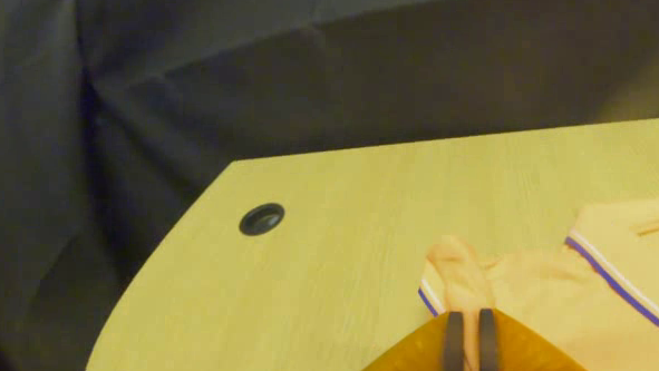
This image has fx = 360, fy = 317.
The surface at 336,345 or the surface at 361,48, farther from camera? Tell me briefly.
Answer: The surface at 361,48 is the farther one.
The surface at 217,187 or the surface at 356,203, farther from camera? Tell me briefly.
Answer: The surface at 217,187 is the farther one.
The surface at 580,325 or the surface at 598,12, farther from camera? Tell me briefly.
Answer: The surface at 598,12 is the farther one.
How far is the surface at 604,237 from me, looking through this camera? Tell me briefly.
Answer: It's roughly 18.8cm from the lens.
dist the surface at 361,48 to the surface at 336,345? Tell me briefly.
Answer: Close to 38.1cm.
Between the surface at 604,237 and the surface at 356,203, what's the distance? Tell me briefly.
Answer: About 23.3cm apart.
